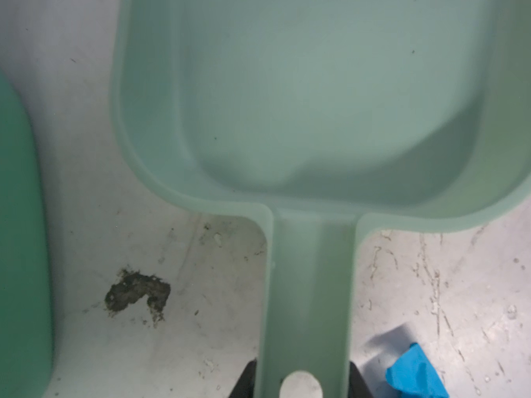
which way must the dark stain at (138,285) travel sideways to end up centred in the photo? right
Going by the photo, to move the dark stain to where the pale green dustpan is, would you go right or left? right
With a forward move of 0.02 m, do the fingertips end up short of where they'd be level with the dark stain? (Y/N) Y
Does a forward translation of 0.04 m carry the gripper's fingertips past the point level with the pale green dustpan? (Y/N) N
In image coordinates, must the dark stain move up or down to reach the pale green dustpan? up
